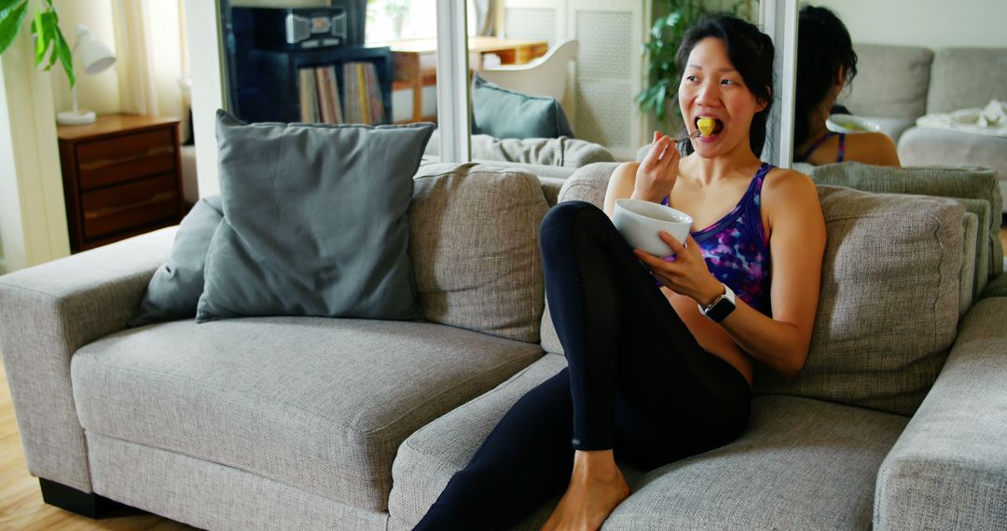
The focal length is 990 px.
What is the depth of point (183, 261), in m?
2.361
